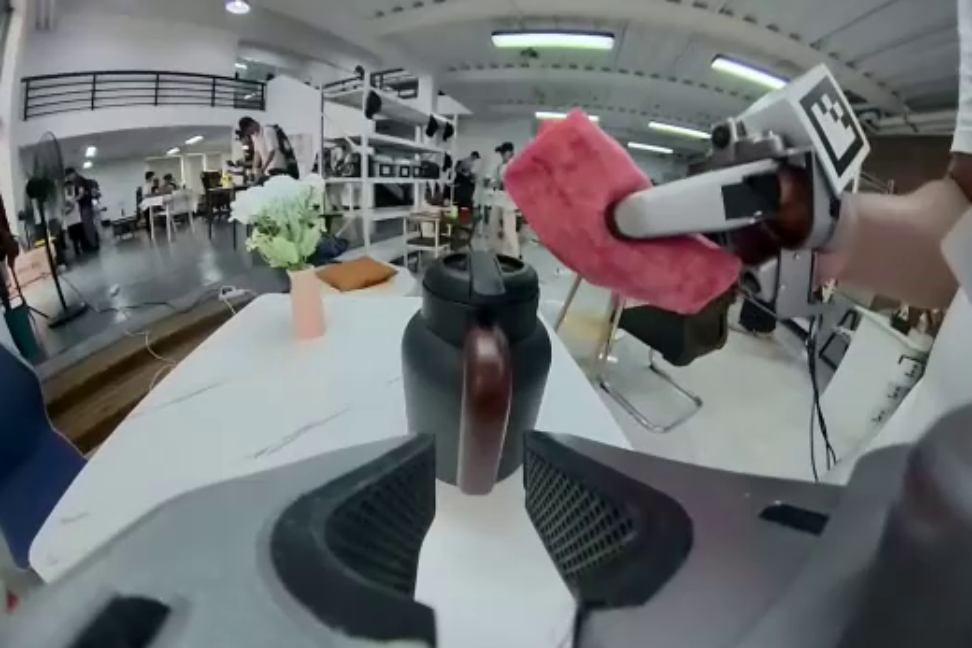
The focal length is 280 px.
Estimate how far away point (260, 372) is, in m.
0.376
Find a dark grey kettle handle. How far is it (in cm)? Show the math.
Position in the image: (486, 389)
Edge pixels: (462, 408), (508, 411)
Span in the image = √((508 − 462)² + (411 − 408)²) = 46 px
Real span ≈ 2.4 cm
Distance from the camera = focal length × real span / span in the image = 280 × 2.4 / 46 = 14.6 cm
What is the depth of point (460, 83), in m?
4.092
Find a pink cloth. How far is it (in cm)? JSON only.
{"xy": [571, 178], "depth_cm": 14.3}
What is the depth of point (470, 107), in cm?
502.3
